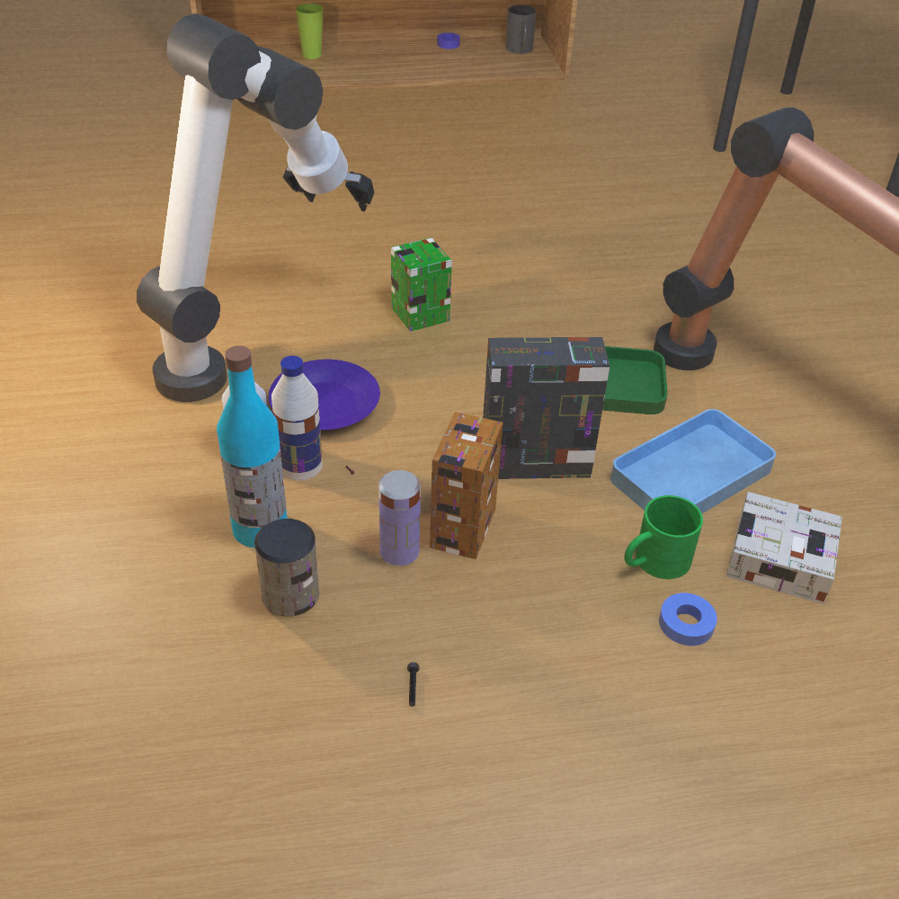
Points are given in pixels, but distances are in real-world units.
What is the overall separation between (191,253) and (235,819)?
0.792m

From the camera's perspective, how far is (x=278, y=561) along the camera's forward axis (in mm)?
1283

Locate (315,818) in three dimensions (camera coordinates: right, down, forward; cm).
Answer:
(-14.6, 40.0, 115.4)

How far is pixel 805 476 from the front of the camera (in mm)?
1579

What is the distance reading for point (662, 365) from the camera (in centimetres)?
173.4

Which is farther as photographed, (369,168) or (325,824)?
(369,168)

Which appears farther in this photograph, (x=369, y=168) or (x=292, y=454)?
(x=369, y=168)

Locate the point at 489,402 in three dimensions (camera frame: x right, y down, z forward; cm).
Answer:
(5.5, -6.4, 145.5)

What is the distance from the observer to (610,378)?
173.1cm

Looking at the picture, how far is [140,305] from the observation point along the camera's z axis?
1593 millimetres

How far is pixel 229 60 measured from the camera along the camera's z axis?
1393mm

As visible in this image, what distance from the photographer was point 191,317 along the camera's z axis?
156.8cm

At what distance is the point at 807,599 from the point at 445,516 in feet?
1.604

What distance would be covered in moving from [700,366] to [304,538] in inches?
30.74

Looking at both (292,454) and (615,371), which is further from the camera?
(615,371)

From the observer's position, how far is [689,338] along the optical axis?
5.694 ft

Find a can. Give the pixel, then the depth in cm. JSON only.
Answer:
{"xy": [287, 566], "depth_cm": 128.8}

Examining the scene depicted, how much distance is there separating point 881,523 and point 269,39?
1.936m

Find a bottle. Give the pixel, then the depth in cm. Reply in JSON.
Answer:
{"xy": [249, 453], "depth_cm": 132.4}
